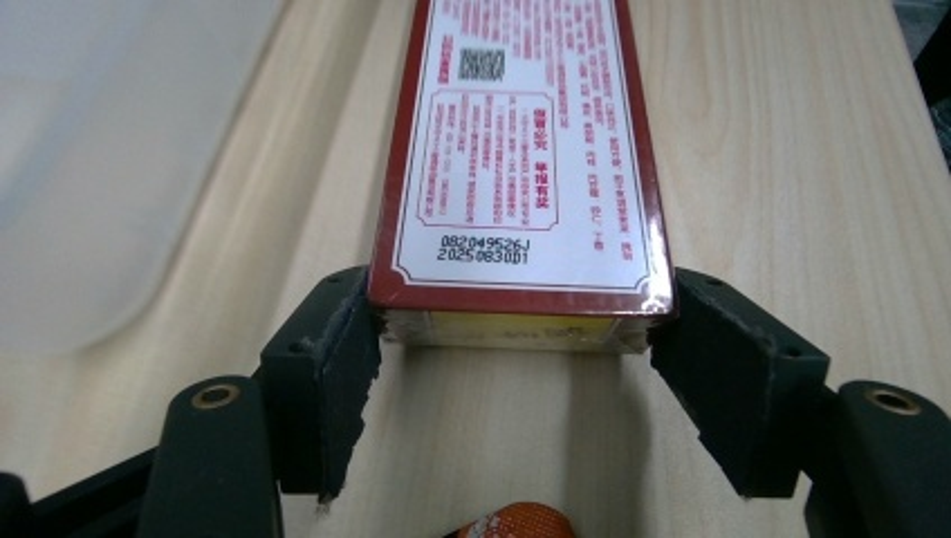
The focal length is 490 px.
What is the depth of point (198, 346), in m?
0.115
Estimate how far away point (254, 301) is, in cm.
12.0
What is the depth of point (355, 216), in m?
0.130
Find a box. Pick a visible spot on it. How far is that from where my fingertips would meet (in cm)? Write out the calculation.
Where the fingertips would meet: pixel (517, 301), depth ≈ 11.4 cm
Box: pixel (523, 261), depth ≈ 8.5 cm
Ahead = object depth - fingertip depth = 8.5 - 11.4 = -2.9 cm
Right of the fingertips ≈ -0.1 cm
Down from the fingertips ≈ -0.9 cm
Distance = √(ahead² + right² + down²) = √((-2.9)² + (-0.1)² + (-0.9)²) = 3.0 cm
